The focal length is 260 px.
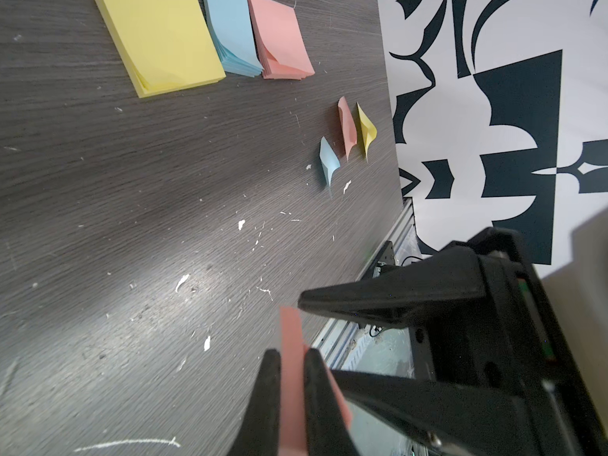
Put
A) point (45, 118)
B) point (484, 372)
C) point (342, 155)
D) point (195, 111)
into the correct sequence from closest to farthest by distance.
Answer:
point (484, 372) → point (45, 118) → point (195, 111) → point (342, 155)

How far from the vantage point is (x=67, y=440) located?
0.496 ft

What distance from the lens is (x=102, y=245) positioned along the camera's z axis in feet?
0.53

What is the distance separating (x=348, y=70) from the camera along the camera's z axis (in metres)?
0.44

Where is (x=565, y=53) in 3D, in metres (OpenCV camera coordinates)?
(0.478, -0.301, 0.501)

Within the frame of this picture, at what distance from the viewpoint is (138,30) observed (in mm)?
165

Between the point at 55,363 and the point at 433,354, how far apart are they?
0.691 ft

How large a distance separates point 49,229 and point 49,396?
8.9 centimetres

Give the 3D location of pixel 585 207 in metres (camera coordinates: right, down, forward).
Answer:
(0.580, -0.041, 0.581)

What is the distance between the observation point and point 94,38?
0.15 m

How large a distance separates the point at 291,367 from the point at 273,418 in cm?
1.8

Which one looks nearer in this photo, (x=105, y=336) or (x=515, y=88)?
(x=105, y=336)

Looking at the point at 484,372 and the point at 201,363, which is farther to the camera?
the point at 201,363

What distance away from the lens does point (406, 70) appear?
2.091 feet

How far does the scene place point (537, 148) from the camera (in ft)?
1.90

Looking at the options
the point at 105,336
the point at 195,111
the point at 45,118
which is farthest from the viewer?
the point at 195,111

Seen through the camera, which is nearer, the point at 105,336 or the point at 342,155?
the point at 105,336

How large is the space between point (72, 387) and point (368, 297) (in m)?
0.18

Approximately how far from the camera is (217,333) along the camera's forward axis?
23.7 centimetres

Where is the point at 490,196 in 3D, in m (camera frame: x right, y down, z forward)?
(0.445, -0.072, 0.660)

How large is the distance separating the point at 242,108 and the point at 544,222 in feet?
2.35

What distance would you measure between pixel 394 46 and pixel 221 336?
697mm

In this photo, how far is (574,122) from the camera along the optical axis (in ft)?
1.76
